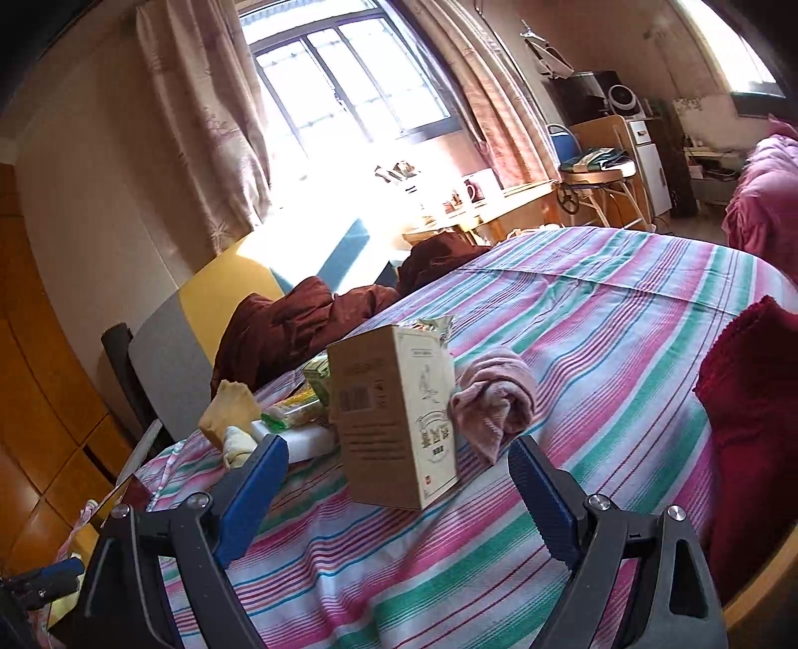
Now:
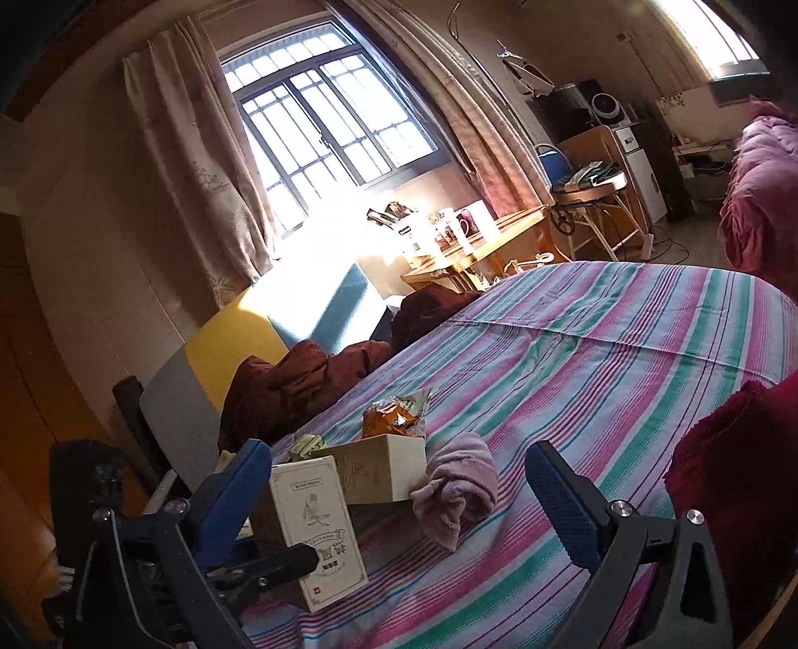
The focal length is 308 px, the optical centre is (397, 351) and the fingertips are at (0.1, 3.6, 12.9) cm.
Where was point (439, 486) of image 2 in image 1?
[483, 388]
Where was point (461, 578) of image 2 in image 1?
[508, 488]
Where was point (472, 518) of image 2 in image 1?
[510, 429]
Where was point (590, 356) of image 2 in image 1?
[607, 298]
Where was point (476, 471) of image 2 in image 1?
[519, 375]
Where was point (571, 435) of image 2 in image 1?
[598, 358]
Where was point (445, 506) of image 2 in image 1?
[487, 411]
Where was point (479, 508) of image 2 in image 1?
[518, 417]
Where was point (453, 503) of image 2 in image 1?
[496, 406]
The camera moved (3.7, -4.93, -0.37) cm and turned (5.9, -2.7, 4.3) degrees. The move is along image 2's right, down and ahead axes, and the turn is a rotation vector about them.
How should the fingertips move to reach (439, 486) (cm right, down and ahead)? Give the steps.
Same point in image 1: (483, 388)
Lens distortion: too large to triangulate
Depth by eye ~ 18.4 cm
Right of the camera ~ 2.7 cm
Down from the camera ~ 8.7 cm
From the fingertips = (right, down, depth) - fingertips = (2.7, 8.7, 18.4) - (0.1, 3.6, 12.9) = (2.6, 5.1, 5.5) cm
Would the fingertips close on that exact spot? no
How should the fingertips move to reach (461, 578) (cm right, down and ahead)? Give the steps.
Same point in image 1: (508, 488)
Lens distortion: significant, but it mostly cancels in the depth
With the camera's turn undone = (508, 488) rotated by (-5.9, 2.7, -4.3) degrees = (543, 521)
Shift in x = 543 - 461 = 82 px
Pixels from centre = 543 - 397 = 146 px
Depth = (focal length * move right - pixels from centre * move ahead) / shift = (308 * 3.7 - 146 * (-0.37)) / 82 = (1139.6 - (-54.02)) / 82 = 1193.62 / 82 = 14.6 cm
Right of the camera ~ 3.8 cm
Down from the camera ~ 13.8 cm
From the fingertips = (right, down, depth) - fingertips = (3.8, 13.8, 14.6) - (0.1, 3.6, 12.9) = (3.7, 10.2, 1.7) cm
Would the fingertips close on that exact spot? no
